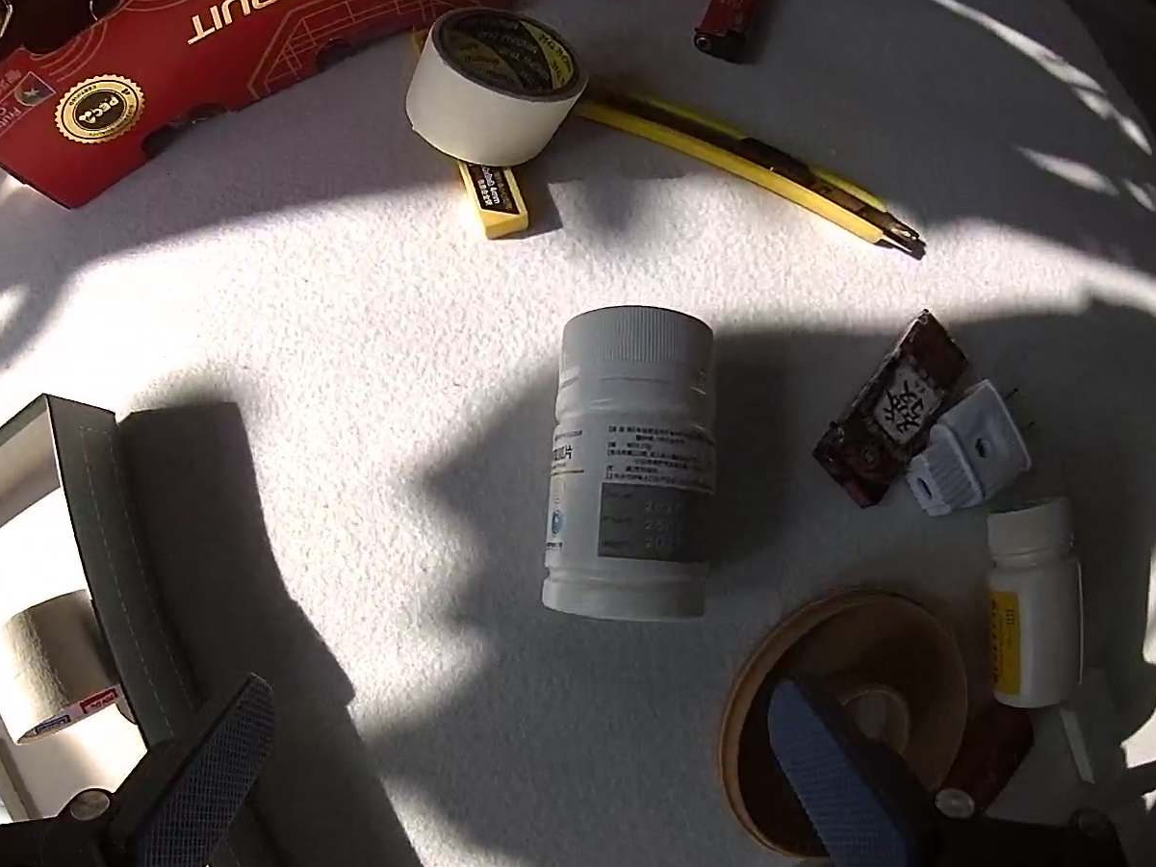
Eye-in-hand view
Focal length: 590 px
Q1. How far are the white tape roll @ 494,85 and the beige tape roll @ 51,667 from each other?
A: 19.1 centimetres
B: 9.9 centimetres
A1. A

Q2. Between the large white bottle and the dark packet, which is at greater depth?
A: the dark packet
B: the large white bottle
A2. A

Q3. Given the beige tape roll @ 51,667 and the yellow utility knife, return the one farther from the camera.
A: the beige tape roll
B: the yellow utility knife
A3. B

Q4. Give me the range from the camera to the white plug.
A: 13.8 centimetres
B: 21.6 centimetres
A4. A

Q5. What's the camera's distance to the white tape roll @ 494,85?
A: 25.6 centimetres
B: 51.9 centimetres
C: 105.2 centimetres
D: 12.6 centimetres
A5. D

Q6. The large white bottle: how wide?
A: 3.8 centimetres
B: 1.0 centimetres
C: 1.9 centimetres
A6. A

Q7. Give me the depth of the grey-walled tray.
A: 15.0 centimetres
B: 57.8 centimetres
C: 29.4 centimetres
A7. A

